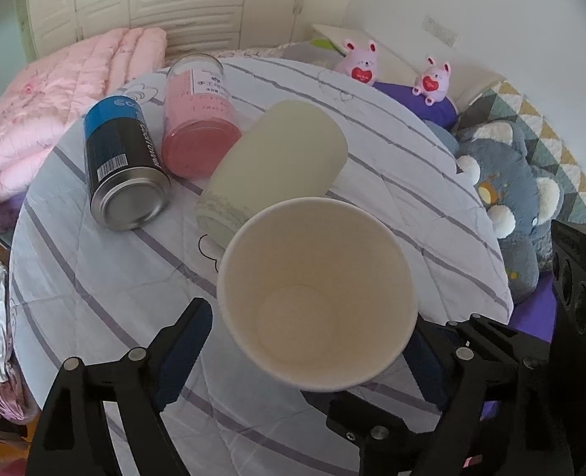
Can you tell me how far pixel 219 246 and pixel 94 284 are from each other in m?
0.104

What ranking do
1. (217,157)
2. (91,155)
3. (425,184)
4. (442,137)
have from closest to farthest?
(91,155), (217,157), (425,184), (442,137)

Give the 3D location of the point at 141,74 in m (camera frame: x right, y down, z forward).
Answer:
(-0.545, -0.575, 0.668)

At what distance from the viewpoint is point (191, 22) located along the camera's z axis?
117.0 centimetres

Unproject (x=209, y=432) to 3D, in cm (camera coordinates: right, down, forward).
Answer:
(-5.2, 11.9, 11.9)

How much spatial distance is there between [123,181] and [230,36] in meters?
1.881

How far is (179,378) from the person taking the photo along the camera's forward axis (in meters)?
0.078

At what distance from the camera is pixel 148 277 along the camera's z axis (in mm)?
161

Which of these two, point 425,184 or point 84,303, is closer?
point 84,303

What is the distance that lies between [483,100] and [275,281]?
0.965m

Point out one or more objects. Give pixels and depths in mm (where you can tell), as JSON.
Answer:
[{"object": "pink duvet", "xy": [53, 93]}, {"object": "pink jar", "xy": [197, 122], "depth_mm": 159}, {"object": "pale green cup", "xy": [279, 164], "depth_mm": 150}, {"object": "white paper cup", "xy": [316, 290], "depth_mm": 128}]

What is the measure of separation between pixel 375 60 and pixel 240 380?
703 millimetres

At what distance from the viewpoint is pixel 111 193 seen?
0.438ft

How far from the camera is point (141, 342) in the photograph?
0.138m

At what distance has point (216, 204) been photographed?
0.137 meters

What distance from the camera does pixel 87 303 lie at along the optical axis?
0.454 ft

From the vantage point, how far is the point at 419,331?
85 millimetres

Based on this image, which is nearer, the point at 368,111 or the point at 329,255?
the point at 329,255
